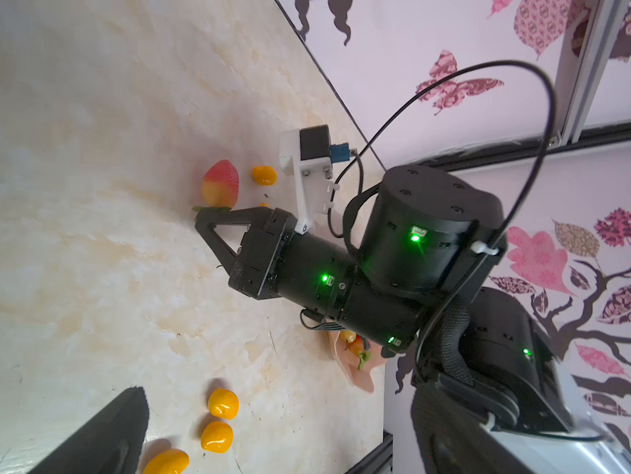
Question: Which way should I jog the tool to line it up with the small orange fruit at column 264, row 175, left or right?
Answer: left

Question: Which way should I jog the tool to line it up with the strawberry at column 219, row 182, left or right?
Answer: left

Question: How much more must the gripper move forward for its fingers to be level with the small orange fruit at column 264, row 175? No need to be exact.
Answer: about 31 centimeters

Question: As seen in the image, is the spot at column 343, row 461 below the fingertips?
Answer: yes

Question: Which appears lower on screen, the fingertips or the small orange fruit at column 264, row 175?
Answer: the fingertips

